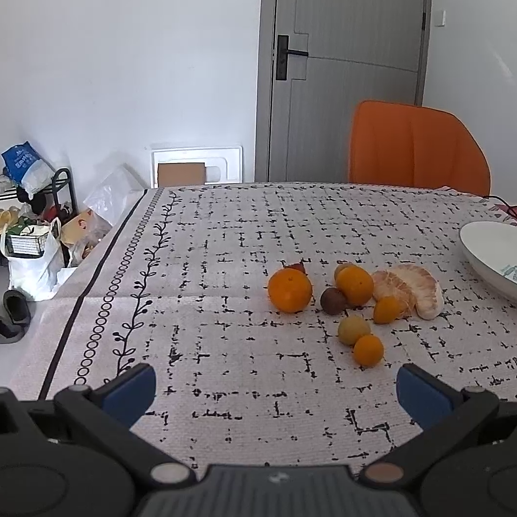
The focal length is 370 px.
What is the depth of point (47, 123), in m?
1.515
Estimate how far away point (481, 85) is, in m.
1.208
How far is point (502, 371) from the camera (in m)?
0.280
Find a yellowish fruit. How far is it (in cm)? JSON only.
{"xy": [386, 312], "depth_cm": 33.2}
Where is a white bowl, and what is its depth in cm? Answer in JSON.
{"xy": [515, 260], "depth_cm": 45.0}
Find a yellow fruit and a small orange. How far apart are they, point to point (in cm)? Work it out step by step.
Yellow fruit: pixel (367, 351), depth ≈ 28.4 cm
Small orange: pixel (288, 285), depth ≈ 33.2 cm
Offset across the image ≈ 8.2 cm
Depth offset = 33.2 − 28.4 = 4.8 cm
Distance = √(offset across the image² + depth offset²) = √(8.2² + 4.8²) = 9.5 cm
